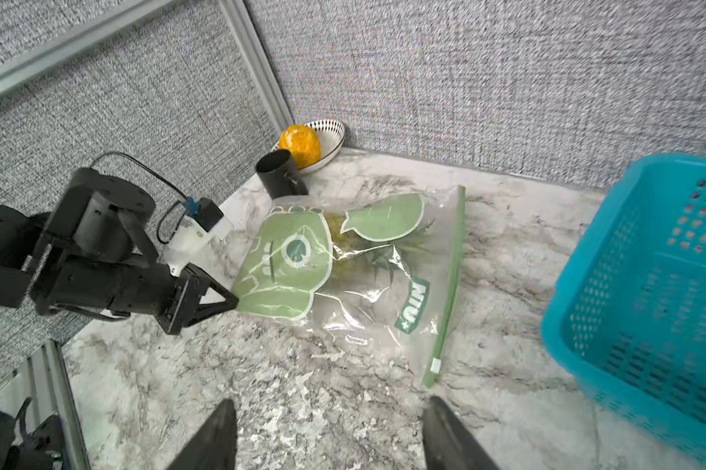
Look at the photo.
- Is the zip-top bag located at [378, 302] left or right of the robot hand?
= right
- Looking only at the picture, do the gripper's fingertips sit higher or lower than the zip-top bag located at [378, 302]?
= lower
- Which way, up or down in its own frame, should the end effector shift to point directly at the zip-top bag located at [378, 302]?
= down
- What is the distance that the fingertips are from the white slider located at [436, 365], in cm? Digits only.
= 31
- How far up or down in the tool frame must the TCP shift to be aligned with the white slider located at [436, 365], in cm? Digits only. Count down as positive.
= 20
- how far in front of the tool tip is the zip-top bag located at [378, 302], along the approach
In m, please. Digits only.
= 0.27
